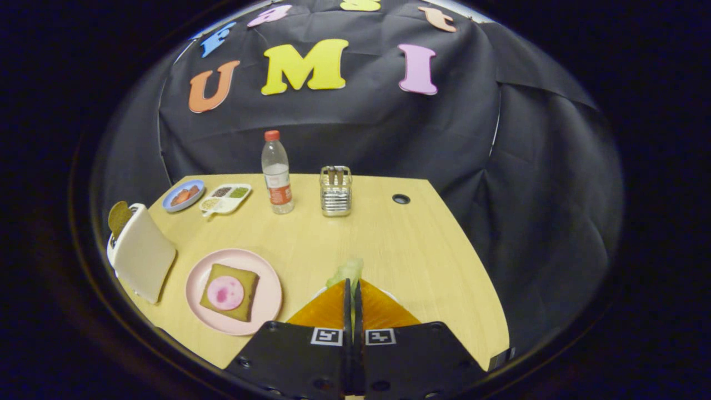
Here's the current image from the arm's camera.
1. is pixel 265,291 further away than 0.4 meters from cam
No
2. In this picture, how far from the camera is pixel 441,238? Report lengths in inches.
That's 16.1 inches.
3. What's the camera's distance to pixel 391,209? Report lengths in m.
Approximately 0.504 meters.
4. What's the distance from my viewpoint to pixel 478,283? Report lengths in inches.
The depth is 11.1 inches.
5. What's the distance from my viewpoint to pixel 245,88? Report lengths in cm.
I'd estimate 48.5 centimeters.
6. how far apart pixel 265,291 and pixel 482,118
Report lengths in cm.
Looks like 97.7 centimeters.
